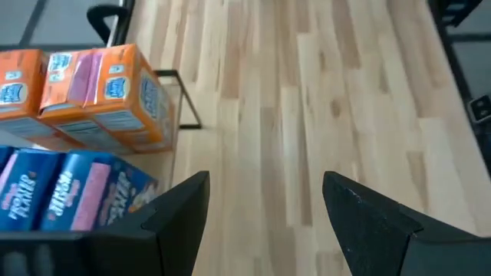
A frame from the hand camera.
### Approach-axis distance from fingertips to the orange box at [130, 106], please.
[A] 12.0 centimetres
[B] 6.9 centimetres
A

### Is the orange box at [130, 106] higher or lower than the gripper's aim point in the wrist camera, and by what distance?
0.9 centimetres up

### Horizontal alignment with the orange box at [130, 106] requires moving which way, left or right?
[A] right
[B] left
B

